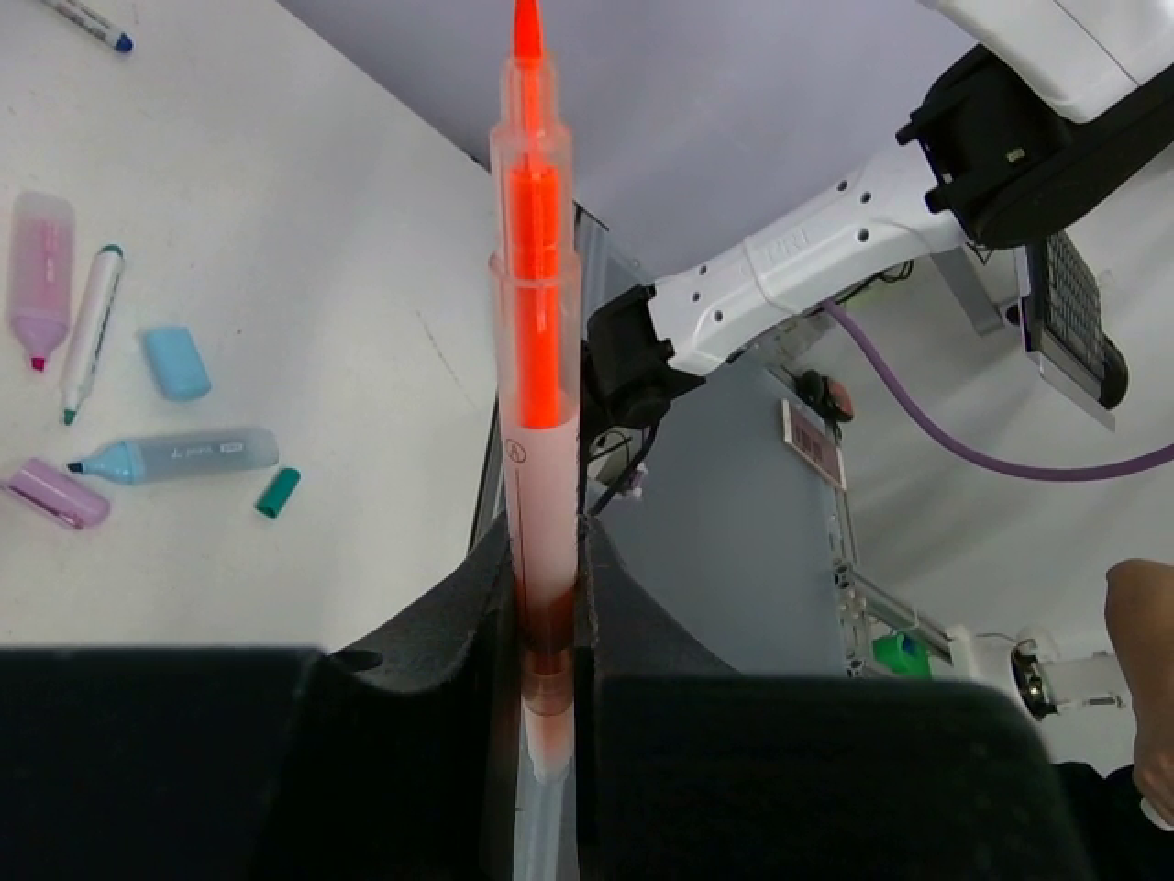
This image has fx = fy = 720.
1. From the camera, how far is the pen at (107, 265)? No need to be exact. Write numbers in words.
Forty centimetres.
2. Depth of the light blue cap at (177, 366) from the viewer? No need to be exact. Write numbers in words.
Forty centimetres.
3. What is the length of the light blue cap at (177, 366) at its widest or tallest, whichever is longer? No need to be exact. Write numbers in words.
Four centimetres.
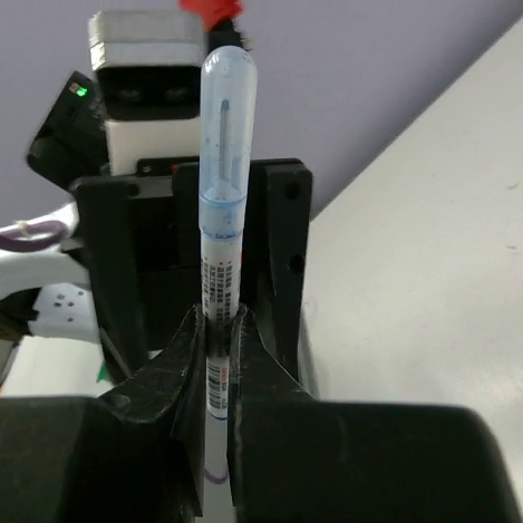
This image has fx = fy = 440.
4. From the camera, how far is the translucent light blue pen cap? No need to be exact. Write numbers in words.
Nine centimetres.
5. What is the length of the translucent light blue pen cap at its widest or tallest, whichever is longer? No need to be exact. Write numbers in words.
Four centimetres.
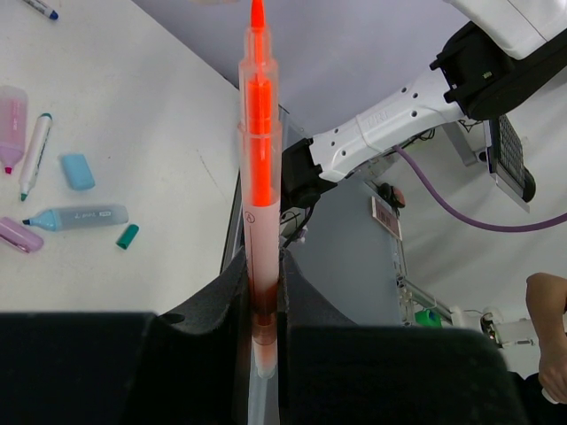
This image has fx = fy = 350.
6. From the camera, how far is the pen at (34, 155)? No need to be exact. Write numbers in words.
Thirty-six centimetres.
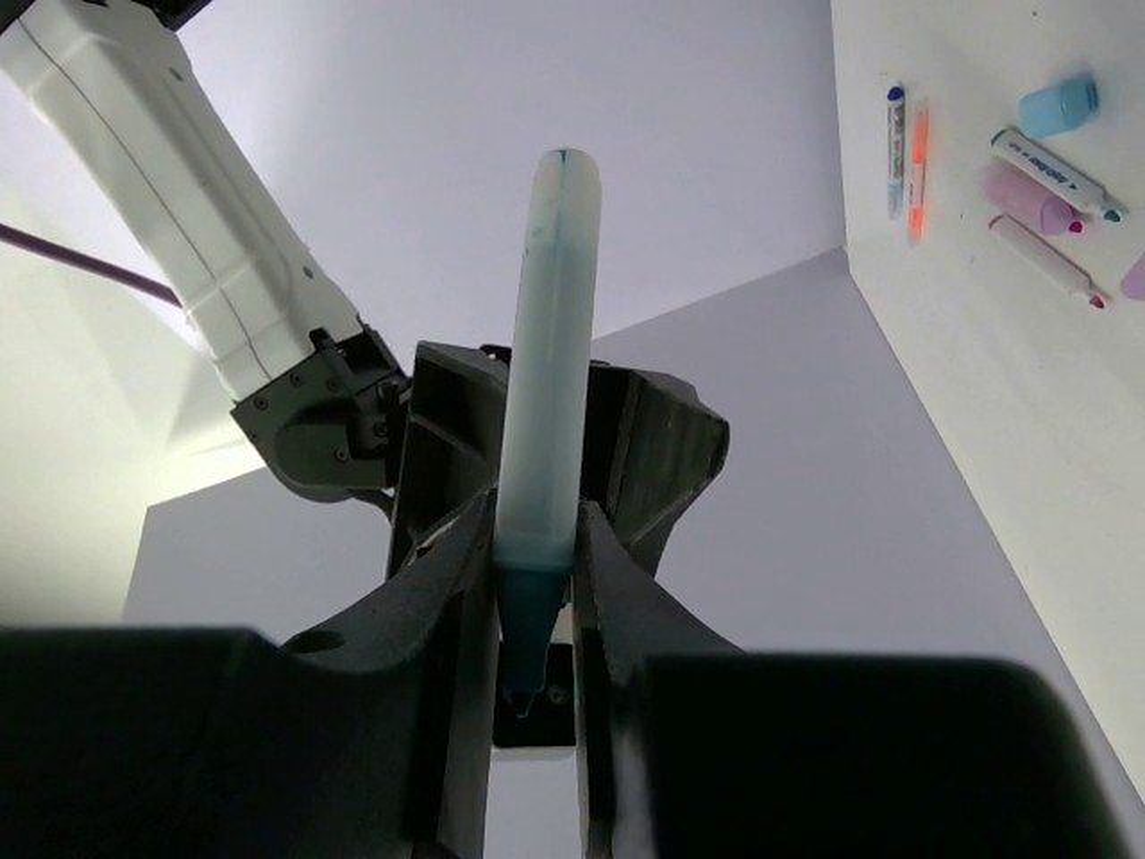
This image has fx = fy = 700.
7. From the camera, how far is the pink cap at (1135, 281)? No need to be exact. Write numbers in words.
Thirty-two centimetres.
